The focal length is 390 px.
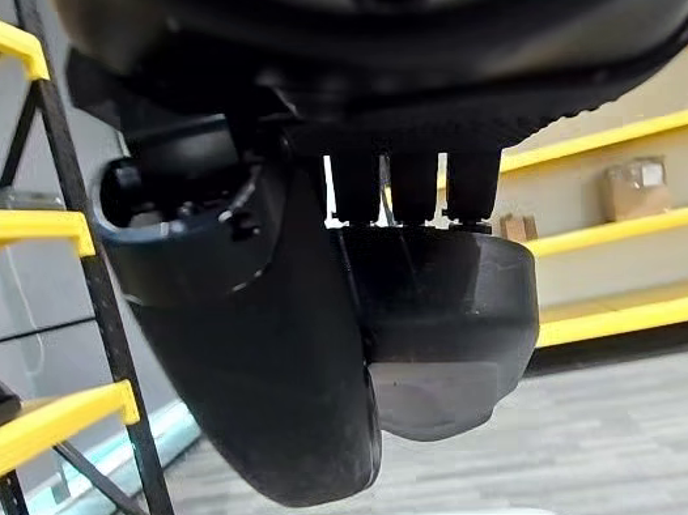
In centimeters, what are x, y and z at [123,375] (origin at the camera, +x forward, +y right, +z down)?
(87.5, -46.8, 25.2)

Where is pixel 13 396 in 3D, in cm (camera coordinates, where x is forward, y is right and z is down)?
(78.9, -62.6, 26.5)

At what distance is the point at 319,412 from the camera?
80 mm

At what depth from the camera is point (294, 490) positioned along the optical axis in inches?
3.74

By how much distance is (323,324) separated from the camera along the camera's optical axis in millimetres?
74

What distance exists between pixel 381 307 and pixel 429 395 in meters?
0.029

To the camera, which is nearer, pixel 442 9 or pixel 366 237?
pixel 442 9

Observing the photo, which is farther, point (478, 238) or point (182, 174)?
point (478, 238)

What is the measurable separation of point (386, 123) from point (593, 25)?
0.093ft

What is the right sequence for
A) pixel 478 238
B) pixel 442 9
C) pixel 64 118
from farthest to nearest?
pixel 64 118, pixel 478 238, pixel 442 9

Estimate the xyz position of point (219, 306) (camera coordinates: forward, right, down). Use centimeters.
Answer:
(6.6, -2.0, 0.8)

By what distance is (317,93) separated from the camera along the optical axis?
54 millimetres

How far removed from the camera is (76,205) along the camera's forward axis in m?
0.837

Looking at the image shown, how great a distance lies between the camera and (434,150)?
0.078m

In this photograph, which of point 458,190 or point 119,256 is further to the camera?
point 458,190

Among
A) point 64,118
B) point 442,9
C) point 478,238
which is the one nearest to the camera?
point 442,9

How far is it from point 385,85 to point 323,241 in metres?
0.030

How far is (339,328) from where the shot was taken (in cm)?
7.7

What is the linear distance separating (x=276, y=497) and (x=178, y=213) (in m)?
0.075

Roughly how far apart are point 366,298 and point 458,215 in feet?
0.176

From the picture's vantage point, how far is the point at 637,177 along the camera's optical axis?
1363mm

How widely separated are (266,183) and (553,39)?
0.140 feet

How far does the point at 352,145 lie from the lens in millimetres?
70
